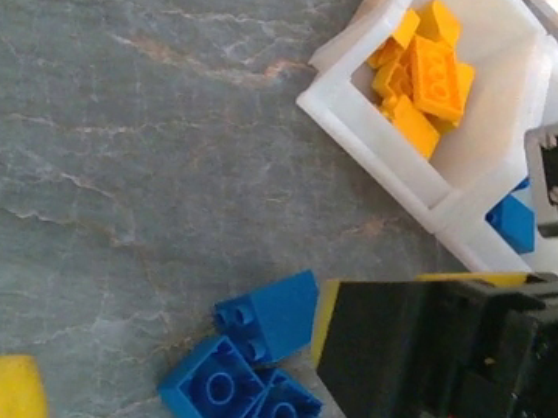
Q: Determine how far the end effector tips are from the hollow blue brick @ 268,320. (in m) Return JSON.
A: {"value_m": 0.186}
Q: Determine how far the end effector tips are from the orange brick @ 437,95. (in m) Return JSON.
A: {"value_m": 0.326}
